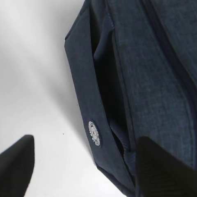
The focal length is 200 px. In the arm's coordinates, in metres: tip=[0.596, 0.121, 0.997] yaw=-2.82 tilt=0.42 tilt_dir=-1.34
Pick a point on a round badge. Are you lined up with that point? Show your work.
Round badge: pixel (94, 133)
Spot straight below the gripper: (79, 120)
Offset right in the picture ≈ 0.014 m
Offset up in the picture ≈ -0.005 m
Picture right, in the arm's axes = (cos(yaw), sin(yaw)) = (cos(-2.82), sin(-2.82)) = (-0.949, -0.316)
Picture up, in the arm's axes = (-sin(yaw), cos(yaw)) = (0.316, -0.949)
Move = offset right × picture right + offset up × picture up = 0.014 × (-0.949, -0.316) + (-0.005) × (0.316, -0.949) = (-0.015, 0.000) m
New position = tip + move = (0.596, 0.121) + (-0.015, 0.000) = (0.581, 0.121) m
Distance to move = √((-0.015)² + 0.000²) = 0.015 m
Lined up (within 0.02 m)? 0.015 < 0.02, so yes
